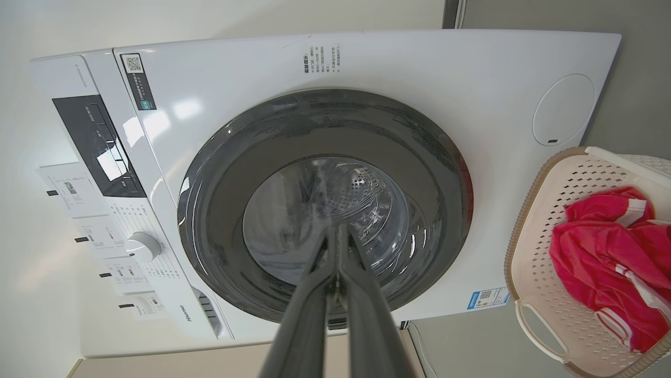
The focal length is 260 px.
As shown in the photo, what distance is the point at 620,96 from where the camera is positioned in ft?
1.238

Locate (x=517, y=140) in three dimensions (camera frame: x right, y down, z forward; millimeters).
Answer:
(298, -79, 416)

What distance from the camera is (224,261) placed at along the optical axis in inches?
17.87

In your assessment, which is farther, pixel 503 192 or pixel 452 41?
pixel 503 192

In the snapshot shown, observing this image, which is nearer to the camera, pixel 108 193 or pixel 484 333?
pixel 108 193

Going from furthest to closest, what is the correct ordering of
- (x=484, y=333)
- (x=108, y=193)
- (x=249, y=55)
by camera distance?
(x=484, y=333) → (x=108, y=193) → (x=249, y=55)

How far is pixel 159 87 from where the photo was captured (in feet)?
1.087

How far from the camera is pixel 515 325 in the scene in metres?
0.648

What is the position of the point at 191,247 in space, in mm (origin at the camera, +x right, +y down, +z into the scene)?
(-236, 96, 425)

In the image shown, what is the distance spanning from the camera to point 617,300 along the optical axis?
357mm

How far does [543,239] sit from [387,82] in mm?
386

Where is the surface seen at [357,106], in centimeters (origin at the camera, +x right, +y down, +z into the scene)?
(2.8, -10.4, 32.6)

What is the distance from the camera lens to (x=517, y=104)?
38.5 centimetres

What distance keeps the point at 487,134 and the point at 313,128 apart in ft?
0.909

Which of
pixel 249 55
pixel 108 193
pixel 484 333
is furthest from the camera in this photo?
pixel 484 333

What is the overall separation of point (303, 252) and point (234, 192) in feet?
0.692

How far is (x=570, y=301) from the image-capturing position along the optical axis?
42.8 centimetres

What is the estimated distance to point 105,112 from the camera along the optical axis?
1.123ft

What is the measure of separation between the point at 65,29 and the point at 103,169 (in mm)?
485

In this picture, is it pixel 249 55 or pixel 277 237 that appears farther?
pixel 277 237

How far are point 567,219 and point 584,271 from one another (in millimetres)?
84

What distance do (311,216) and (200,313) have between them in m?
0.347

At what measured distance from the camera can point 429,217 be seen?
1.488ft
